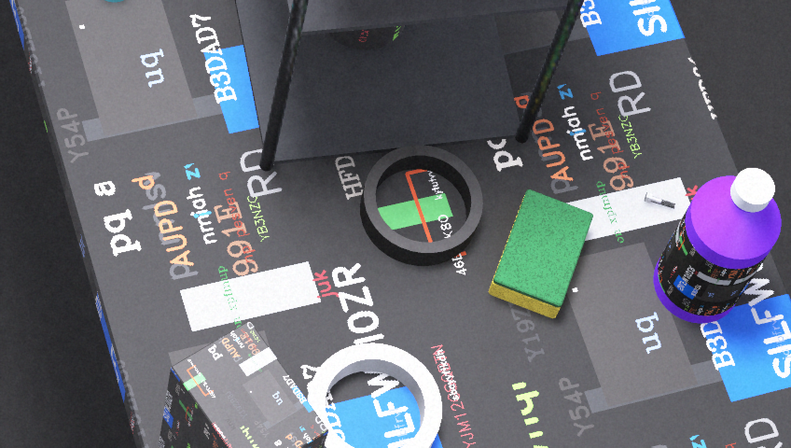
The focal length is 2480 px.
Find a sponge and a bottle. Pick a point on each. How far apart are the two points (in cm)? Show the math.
Sponge: at (541, 254), depth ≈ 193.3 cm
Bottle: at (718, 246), depth ≈ 184.8 cm
Gap across the image ≈ 12.7 cm
Depth gap = 193.3 − 184.8 = 8.5 cm
Distance = √(gap across the image² + depth gap²) = √(12.7² + 8.5²) = 15.3 cm
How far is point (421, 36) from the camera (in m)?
2.030
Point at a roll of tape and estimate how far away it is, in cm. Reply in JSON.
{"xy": [387, 365], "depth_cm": 188.6}
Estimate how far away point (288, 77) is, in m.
1.826
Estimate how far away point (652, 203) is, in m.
1.999
